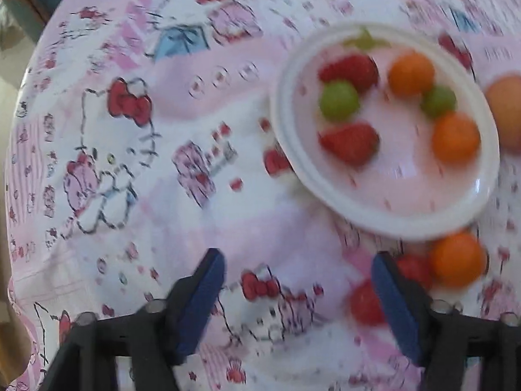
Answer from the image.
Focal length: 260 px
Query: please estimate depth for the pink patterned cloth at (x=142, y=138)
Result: About 0.181 m.
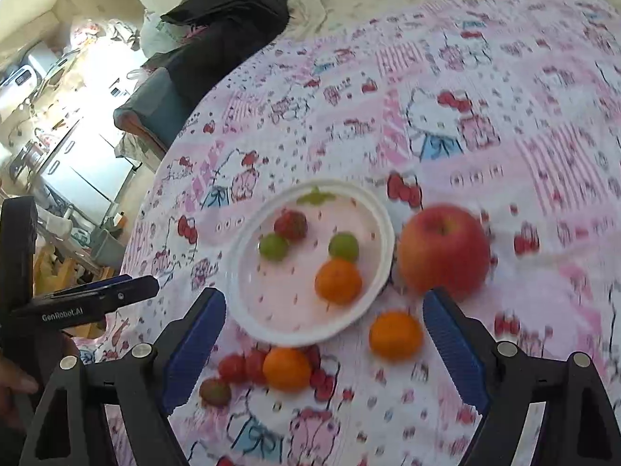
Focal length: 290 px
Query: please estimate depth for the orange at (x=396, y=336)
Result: About 0.202 m.
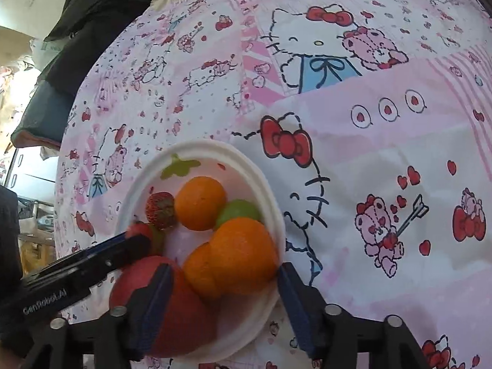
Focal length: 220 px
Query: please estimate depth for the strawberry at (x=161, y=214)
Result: About 0.200 m.
